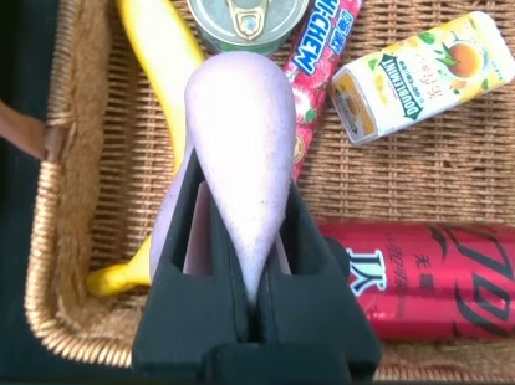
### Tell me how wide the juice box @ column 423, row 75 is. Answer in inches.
1.6 inches

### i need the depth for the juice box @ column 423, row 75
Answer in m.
0.202 metres

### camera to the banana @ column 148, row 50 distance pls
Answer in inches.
8.1 inches

